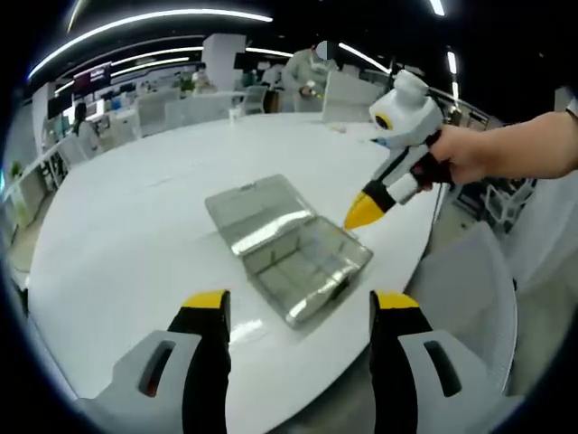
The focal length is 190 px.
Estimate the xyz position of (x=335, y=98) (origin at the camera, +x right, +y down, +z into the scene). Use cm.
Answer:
(25.7, -75.2, 111.6)

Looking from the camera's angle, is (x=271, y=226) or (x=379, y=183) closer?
(x=379, y=183)

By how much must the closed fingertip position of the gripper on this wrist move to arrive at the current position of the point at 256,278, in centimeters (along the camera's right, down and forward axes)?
(-4.9, 3.7, 11.0)

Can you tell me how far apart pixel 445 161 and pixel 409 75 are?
0.112 metres

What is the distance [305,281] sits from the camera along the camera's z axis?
0.921 feet

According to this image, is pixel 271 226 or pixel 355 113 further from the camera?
pixel 355 113

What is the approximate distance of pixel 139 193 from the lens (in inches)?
15.42

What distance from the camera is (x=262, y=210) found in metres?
0.327

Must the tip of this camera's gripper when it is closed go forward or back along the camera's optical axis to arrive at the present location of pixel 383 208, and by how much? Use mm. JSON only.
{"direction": "forward", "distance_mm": 71}

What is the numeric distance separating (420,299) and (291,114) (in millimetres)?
1430

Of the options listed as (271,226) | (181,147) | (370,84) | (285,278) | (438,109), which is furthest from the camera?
(370,84)

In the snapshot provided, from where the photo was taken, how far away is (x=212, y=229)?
13.42 inches

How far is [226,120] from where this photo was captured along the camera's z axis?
1021mm

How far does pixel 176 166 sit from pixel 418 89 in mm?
636

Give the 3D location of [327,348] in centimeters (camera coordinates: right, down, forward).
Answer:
(3.9, 17.9, 20.0)

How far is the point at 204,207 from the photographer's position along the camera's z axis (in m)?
0.384

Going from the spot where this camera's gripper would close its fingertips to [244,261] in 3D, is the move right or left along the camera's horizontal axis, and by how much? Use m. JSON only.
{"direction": "left", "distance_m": 0.068}

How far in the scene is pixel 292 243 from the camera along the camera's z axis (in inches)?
12.27

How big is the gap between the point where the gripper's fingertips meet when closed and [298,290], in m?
0.158

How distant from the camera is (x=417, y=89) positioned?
141mm

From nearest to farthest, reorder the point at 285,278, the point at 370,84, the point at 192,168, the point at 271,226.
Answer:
the point at 285,278 → the point at 271,226 → the point at 192,168 → the point at 370,84

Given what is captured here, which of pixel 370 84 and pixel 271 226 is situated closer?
pixel 271 226

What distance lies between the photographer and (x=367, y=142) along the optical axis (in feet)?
3.187

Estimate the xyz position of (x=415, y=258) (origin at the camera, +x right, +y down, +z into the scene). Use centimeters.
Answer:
(25.0, 10.1, 34.0)

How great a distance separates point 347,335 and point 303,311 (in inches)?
2.82

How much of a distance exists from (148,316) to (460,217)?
3154mm

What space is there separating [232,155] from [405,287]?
621mm
